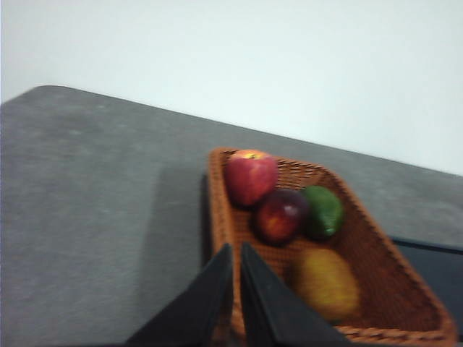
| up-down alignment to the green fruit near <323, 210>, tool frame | down 0.10 meters |
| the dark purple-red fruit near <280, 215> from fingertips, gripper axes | right 0.05 meters; down 0.09 meters; forward 0.21 meters |
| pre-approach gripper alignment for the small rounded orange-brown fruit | right 0.08 meters; down 0.12 meters |
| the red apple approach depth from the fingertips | 0.26 meters |
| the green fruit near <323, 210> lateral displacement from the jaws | right 0.10 meters |
